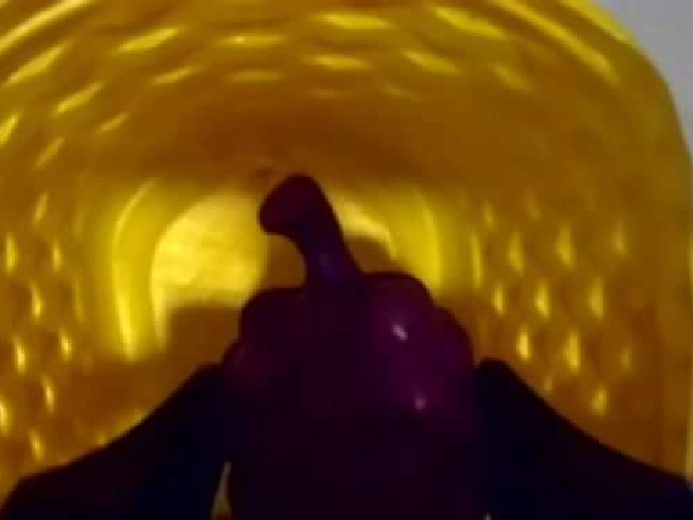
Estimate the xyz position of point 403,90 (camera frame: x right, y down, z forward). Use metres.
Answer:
(0.017, -0.052, 0.157)

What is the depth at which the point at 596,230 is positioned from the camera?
0.424 ft

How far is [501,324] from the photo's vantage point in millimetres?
175

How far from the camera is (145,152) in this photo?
6.82 inches

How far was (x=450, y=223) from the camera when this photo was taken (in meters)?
0.19

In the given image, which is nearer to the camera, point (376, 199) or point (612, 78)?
point (612, 78)

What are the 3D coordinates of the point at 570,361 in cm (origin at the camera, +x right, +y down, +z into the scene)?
(6.4, 2.9, 14.4)

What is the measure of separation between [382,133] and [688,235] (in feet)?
0.36

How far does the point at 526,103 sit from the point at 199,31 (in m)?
0.09

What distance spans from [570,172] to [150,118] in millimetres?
126

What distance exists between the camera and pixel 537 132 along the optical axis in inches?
5.46

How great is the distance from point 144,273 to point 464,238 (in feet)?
0.38

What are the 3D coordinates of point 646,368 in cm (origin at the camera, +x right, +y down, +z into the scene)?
(7.2, 2.6, 11.3)

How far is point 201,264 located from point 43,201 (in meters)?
0.06

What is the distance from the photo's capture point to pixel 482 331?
185mm

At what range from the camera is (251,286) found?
191 millimetres

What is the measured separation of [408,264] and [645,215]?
0.319ft

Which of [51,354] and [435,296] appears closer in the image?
[51,354]

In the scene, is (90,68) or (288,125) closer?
(90,68)

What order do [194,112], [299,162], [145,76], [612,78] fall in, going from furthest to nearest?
[299,162], [194,112], [145,76], [612,78]

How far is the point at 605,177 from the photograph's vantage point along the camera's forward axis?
0.12 meters

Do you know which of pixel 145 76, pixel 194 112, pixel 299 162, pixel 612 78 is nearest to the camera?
pixel 612 78

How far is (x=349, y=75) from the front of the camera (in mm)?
155
